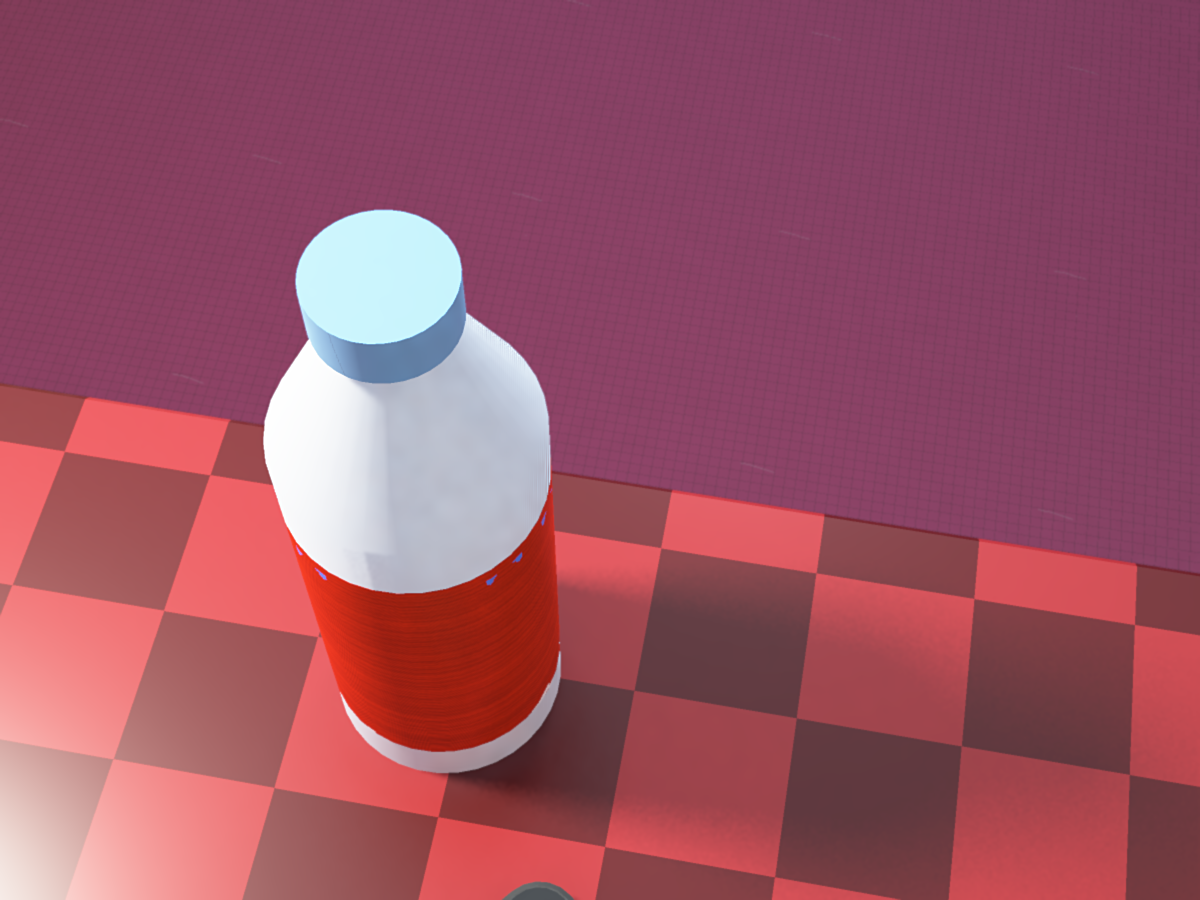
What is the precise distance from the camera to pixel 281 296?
163.5 centimetres

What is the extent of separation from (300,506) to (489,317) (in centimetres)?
127.2

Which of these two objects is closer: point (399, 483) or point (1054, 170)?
point (399, 483)

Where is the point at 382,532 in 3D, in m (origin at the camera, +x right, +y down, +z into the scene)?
(-0.043, 0.016, 0.352)

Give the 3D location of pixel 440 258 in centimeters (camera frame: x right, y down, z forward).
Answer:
(-2.9, -3.5, 32.6)

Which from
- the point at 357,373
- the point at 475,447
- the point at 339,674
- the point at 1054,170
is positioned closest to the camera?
the point at 357,373

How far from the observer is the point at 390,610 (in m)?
0.378

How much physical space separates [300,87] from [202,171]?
5.35 inches

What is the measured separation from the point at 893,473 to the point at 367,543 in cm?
122.1

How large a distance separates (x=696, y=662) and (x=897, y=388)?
1137mm

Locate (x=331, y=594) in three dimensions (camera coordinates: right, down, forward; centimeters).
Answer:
(-5.8, 3.1, 38.4)

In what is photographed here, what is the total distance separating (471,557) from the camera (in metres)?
0.364

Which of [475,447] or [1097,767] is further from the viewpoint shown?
[1097,767]

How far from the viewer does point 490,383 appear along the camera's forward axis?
1.147ft

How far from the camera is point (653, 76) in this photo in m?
1.771

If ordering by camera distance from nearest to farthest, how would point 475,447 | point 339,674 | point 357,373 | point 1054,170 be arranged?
point 357,373
point 475,447
point 339,674
point 1054,170

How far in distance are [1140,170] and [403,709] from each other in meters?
1.439

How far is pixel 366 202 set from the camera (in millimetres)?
1690

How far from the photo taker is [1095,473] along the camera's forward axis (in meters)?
1.538

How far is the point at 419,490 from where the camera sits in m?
0.347

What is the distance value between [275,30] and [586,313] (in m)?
0.470

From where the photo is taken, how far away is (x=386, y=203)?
5.543ft
